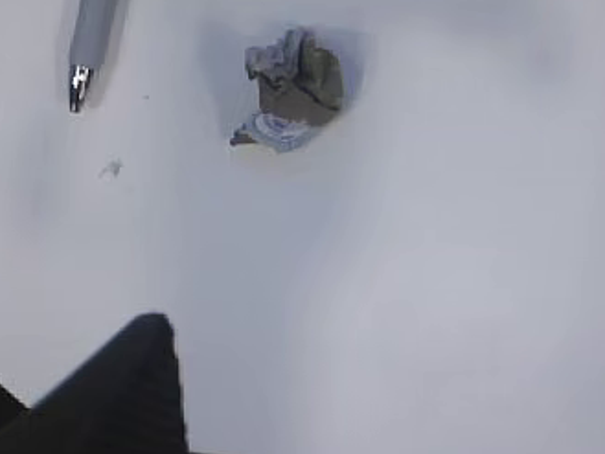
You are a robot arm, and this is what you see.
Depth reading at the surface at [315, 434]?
0.338 m
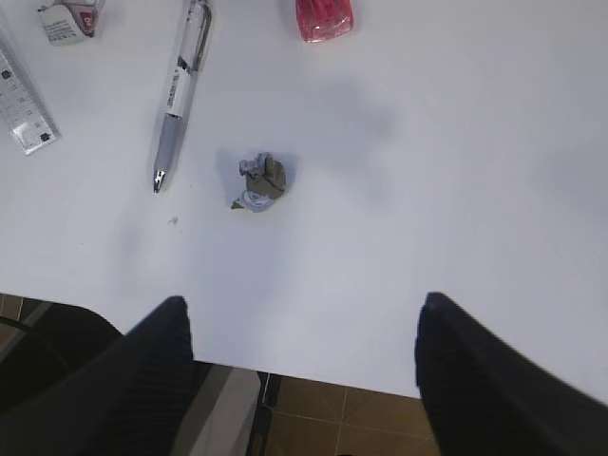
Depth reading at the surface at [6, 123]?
0.336 m
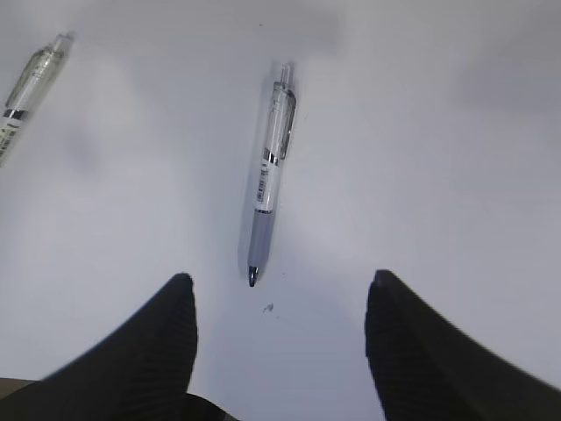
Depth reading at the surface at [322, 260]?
0.299 m
